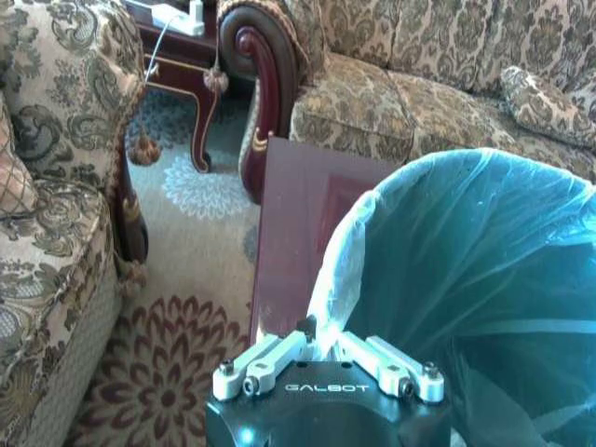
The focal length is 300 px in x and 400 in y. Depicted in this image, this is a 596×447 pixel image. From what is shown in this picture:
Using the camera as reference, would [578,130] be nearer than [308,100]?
No

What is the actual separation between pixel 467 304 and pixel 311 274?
36.6cm

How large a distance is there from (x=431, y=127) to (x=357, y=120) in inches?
13.43

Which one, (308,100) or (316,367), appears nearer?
(316,367)

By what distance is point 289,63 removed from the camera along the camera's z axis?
3.942ft

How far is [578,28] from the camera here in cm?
173.2

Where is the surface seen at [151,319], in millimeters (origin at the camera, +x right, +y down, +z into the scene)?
(-529, 239, 1042)

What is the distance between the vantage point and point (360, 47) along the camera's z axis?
1.660m

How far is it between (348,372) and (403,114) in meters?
1.415

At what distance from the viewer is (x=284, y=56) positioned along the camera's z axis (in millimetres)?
1178

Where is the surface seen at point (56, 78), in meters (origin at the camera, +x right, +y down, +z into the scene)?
(-0.557, -0.252, 0.672)

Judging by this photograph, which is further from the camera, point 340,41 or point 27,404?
point 340,41

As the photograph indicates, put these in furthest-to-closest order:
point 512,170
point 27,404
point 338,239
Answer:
point 27,404
point 512,170
point 338,239

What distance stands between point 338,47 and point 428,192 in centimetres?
160.8

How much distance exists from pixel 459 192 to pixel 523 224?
5.9 cm

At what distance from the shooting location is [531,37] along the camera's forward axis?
172.5 cm

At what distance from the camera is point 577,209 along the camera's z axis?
0.696 ft

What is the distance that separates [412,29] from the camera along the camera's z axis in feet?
5.456

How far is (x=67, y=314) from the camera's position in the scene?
1.928 ft

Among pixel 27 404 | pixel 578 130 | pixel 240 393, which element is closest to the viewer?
pixel 240 393

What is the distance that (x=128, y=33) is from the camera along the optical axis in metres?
0.790

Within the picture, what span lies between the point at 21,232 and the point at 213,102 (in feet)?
2.830

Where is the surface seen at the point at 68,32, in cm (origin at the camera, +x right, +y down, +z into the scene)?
(-53.7, -33.5, 68.1)
